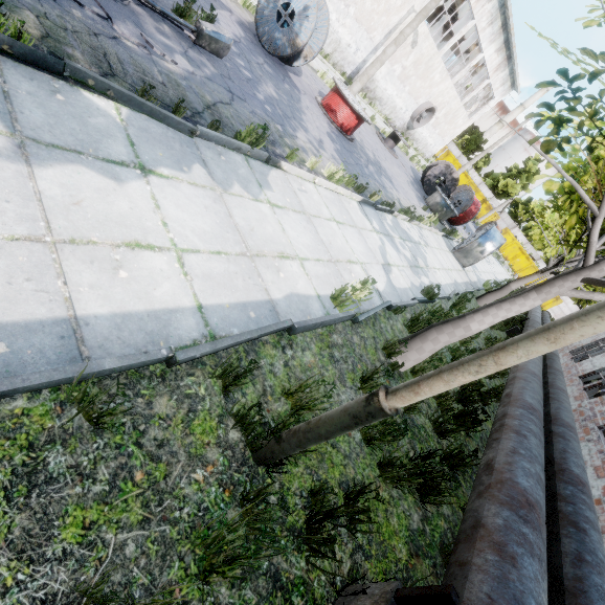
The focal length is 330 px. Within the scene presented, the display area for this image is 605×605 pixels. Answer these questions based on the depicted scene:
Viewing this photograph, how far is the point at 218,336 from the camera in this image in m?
3.04

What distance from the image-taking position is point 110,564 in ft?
5.81

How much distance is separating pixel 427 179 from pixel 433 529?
65.9ft

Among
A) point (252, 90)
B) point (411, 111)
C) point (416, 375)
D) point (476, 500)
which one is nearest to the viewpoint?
point (476, 500)

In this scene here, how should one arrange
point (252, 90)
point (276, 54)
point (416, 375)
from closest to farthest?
point (416, 375) → point (252, 90) → point (276, 54)

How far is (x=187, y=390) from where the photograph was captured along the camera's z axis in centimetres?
256

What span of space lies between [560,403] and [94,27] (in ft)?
33.5

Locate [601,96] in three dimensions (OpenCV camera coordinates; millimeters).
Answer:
(2836, -1953, 3091)

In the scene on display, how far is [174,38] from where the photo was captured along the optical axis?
5.77 m

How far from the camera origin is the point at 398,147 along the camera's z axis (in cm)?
2368

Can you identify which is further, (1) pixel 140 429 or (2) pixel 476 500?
(2) pixel 476 500

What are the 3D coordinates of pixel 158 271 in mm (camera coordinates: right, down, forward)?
(-1258, -273, 2942)

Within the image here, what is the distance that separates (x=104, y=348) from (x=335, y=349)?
2.69m

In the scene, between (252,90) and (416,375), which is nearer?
(416,375)

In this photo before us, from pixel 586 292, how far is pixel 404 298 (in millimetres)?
3420

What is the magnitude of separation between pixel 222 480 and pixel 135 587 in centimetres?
72

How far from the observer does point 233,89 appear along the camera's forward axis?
6520mm

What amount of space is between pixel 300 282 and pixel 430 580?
3.49 metres

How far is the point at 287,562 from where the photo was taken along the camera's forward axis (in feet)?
7.98

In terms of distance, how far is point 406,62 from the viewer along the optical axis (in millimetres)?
22272

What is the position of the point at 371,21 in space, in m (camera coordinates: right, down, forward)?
(3.86, -15.81, 18.37)

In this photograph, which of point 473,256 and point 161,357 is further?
point 473,256

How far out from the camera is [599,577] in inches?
120
